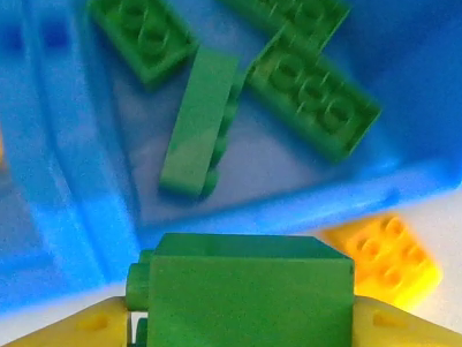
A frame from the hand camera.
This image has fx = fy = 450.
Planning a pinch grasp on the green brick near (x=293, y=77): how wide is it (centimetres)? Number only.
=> 3.5
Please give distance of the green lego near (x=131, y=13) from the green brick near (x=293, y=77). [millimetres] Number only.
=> 83
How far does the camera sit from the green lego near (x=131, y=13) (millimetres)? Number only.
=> 214
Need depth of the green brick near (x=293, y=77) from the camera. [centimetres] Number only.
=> 22.0
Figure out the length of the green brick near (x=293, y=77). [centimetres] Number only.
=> 6.3
